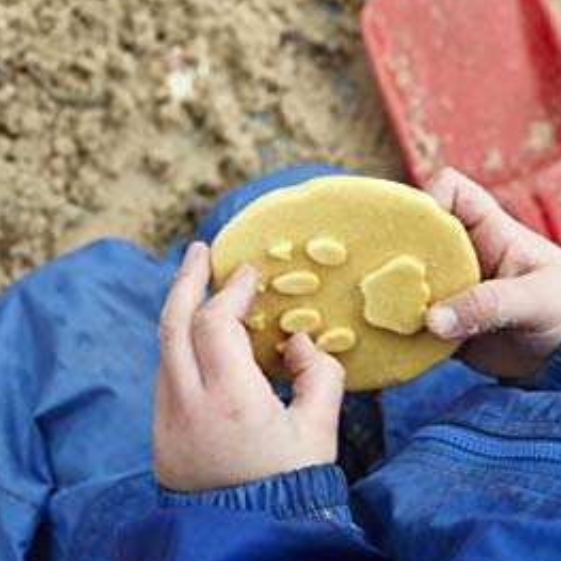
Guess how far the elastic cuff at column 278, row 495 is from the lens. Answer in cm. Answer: About 52.4 centimeters.
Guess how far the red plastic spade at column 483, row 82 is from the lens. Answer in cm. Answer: About 80.0 centimeters.
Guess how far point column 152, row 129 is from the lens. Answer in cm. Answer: About 74.6 centimeters.
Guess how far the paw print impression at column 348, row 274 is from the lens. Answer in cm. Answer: About 55.7 centimeters.
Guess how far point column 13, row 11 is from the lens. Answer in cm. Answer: About 71.5 centimeters.
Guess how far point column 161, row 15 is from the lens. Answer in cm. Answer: About 74.7 centimeters.
